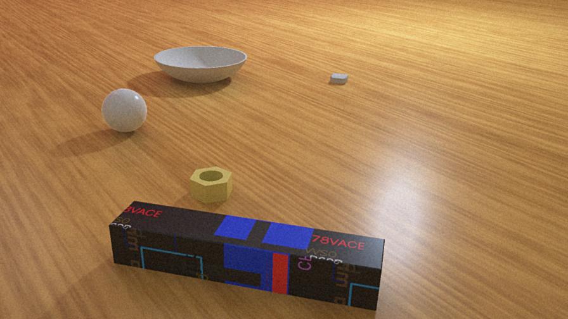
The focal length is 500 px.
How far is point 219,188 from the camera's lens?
0.501m

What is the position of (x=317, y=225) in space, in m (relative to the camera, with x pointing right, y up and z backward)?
(0.031, -0.062, -0.472)

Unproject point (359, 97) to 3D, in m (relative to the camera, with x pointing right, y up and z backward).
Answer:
(0.124, 0.103, -0.831)

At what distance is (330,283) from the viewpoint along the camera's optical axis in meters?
0.368

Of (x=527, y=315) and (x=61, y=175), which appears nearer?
(x=527, y=315)

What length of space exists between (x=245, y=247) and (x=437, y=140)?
0.388 m

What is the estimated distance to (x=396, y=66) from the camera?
102.0 cm

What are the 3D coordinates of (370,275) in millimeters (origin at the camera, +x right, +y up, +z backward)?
(61, -82, -357)

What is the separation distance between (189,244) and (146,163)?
8.83 inches

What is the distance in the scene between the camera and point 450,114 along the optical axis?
2.510ft

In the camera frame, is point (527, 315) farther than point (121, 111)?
No

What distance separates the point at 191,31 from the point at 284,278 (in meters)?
1.031

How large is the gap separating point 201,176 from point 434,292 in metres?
0.255

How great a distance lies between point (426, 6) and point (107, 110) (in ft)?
4.912

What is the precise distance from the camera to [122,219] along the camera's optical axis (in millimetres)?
402

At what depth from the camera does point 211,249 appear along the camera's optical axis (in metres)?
0.381

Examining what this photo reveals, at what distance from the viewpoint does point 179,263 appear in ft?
1.293

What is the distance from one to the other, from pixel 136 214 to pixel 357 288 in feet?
0.610

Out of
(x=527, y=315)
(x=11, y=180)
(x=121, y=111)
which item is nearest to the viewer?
(x=527, y=315)

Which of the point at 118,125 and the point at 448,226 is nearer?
the point at 448,226

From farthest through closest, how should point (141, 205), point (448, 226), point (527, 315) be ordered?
point (448, 226) > point (141, 205) > point (527, 315)

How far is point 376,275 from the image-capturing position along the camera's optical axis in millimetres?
355

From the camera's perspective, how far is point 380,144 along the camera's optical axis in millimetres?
652
